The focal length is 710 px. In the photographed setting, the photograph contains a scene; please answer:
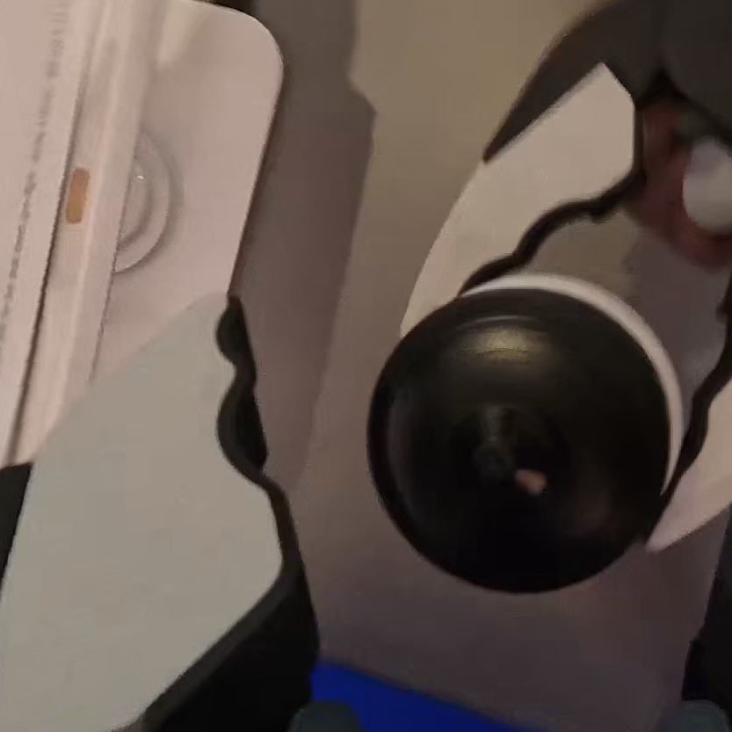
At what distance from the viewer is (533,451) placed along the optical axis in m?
0.129

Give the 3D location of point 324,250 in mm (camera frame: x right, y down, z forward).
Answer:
(-14, -63, 386)

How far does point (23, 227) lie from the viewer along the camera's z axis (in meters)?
0.273

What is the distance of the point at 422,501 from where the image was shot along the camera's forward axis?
14.8cm

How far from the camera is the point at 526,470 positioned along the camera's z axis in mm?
130

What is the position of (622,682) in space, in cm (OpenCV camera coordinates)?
(13.5, 16.0, 34.5)

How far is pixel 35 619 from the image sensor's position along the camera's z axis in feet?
0.252

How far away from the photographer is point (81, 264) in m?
0.275

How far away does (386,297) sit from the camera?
1.232 feet

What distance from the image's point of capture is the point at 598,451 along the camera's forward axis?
5.23 inches

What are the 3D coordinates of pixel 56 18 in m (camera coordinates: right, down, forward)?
(-0.096, -0.117, 0.260)

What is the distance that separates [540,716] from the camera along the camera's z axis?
363mm
